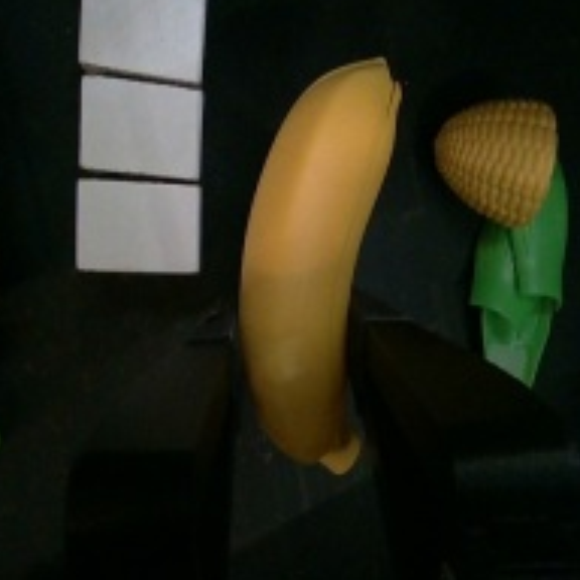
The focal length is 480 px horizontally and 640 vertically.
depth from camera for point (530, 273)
8.0 inches.
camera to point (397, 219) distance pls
7.9 inches.
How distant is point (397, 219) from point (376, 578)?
4.7 inches.
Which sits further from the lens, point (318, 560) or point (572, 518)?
Point (318, 560).
